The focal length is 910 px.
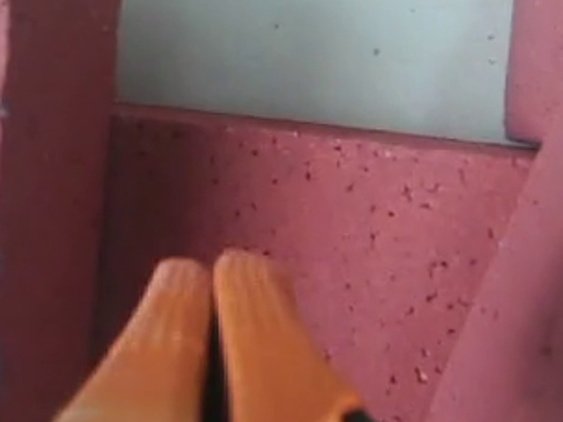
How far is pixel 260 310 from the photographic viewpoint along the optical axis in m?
0.102

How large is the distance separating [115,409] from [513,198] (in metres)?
0.148

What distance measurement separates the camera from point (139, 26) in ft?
0.827

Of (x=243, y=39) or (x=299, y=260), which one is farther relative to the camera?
(x=243, y=39)

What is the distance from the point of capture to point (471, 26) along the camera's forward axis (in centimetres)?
24.8

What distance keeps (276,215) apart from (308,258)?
12 millimetres

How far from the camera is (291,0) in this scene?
0.818 feet

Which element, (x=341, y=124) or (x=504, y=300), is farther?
(x=341, y=124)

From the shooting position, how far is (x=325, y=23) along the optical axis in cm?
25.0

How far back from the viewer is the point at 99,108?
0.205 metres

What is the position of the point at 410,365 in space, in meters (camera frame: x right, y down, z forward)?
(0.029, 0.035, 0.219)

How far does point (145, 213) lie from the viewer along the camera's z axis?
216 mm

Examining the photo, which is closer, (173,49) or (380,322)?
(380,322)

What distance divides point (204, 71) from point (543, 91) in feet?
0.297

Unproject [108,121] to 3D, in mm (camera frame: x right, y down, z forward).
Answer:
(-41, -21, 211)

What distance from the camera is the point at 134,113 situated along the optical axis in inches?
8.55

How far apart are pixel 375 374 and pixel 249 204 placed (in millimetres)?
48

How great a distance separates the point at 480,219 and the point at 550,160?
0.072ft

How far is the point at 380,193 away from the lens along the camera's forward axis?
0.699 ft

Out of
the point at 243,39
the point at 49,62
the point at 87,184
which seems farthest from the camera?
the point at 243,39

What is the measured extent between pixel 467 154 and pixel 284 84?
2.44 inches

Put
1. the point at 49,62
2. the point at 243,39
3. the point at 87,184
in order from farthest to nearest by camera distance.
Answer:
the point at 243,39 > the point at 87,184 > the point at 49,62

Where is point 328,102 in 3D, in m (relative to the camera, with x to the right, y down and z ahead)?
(0.013, -0.030, 0.252)
